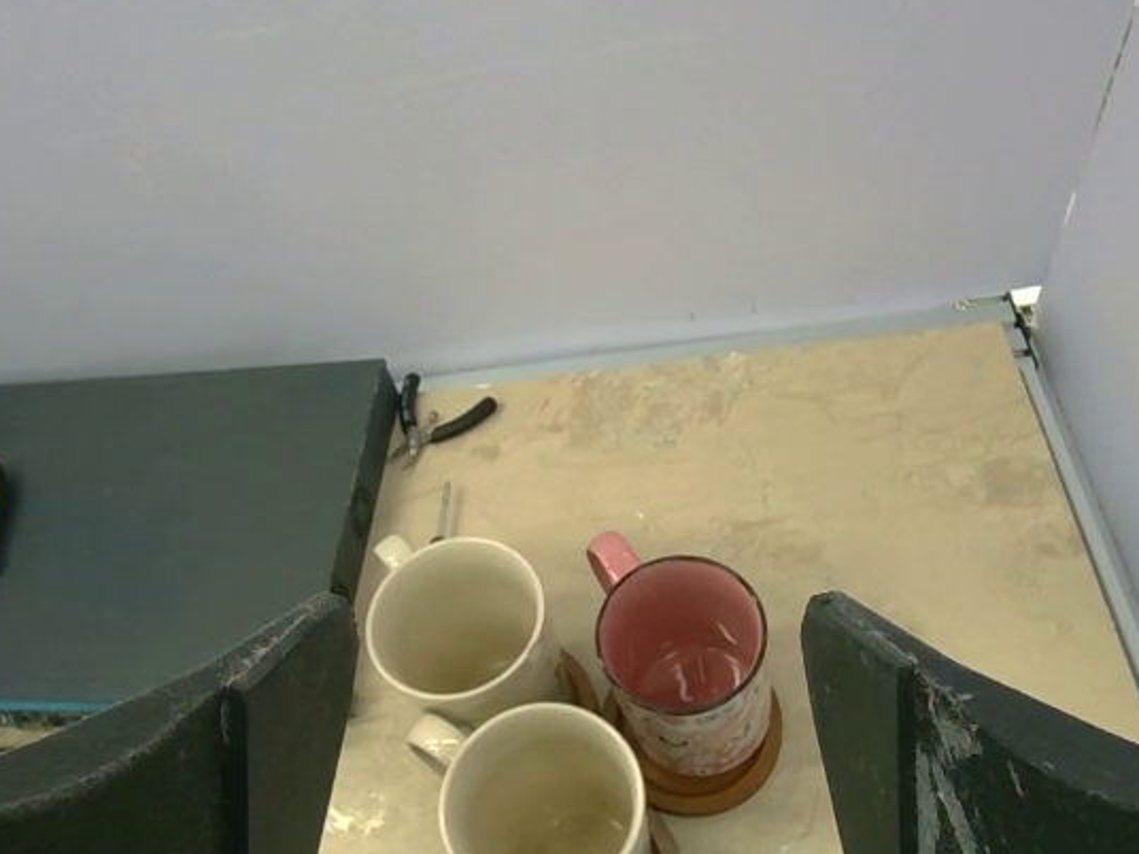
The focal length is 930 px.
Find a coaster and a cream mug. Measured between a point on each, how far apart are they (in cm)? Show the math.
Coaster: at (687, 795), depth ≈ 53.6 cm
Cream mug: at (462, 646), depth ≈ 53.4 cm
Difference in the image plane ≈ 15.7 cm
Depth difference = 53.6 - 53.4 = 0.2 cm
Distance = √(difference in the image plane² + depth difference²) = √(15.7² + 0.2²) = 15.7 cm
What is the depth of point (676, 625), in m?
0.50
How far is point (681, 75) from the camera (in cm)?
57.5
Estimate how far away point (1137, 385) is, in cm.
58.0
